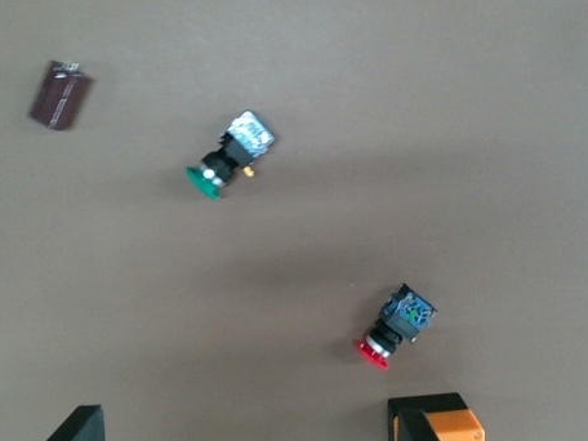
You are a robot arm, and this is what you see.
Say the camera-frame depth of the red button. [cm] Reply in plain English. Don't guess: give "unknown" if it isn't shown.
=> Estimated at 46.1 cm.
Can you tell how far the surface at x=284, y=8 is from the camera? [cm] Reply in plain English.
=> Roughly 42.2 cm.
